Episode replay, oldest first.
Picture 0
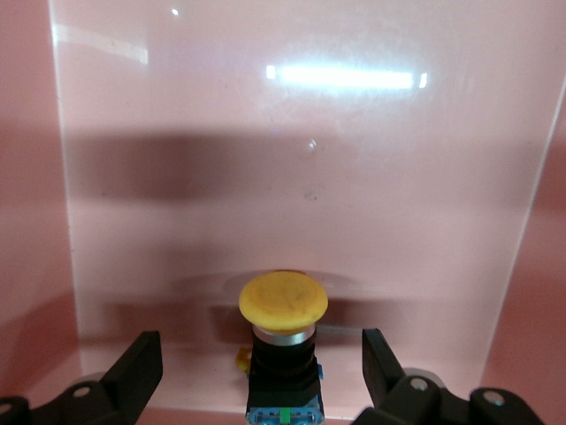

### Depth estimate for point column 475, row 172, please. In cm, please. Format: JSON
{"estimate_cm": 15.3}

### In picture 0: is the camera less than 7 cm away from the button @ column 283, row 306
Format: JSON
{"estimate": false}

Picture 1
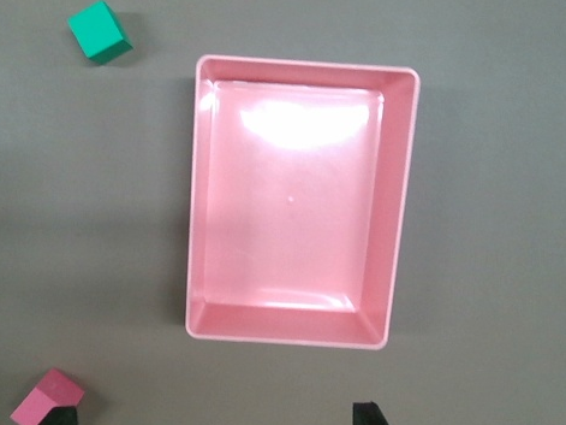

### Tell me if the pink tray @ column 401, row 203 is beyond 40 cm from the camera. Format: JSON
{"estimate": true}

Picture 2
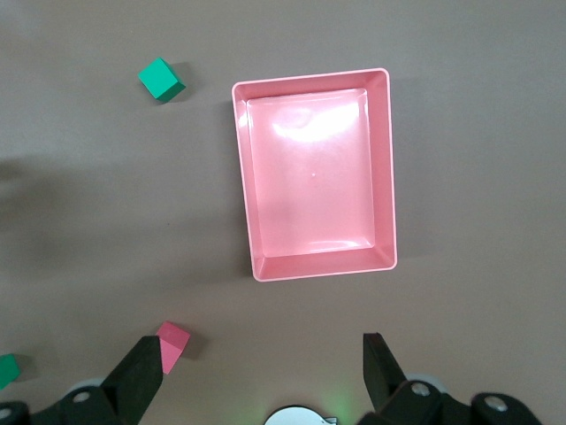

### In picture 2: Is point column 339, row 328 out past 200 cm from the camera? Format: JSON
{"estimate": false}

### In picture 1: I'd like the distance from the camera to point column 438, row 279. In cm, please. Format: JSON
{"estimate_cm": 65.1}

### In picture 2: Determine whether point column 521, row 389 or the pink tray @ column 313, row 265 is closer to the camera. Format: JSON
{"estimate": "pink tray @ column 313, row 265"}

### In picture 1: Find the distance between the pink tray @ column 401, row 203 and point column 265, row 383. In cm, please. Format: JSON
{"estimate_cm": 32.3}

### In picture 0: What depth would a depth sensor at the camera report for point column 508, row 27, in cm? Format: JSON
{"estimate_cm": 13.7}

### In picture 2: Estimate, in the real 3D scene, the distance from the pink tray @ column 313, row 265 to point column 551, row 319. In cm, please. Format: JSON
{"estimate_cm": 51.3}

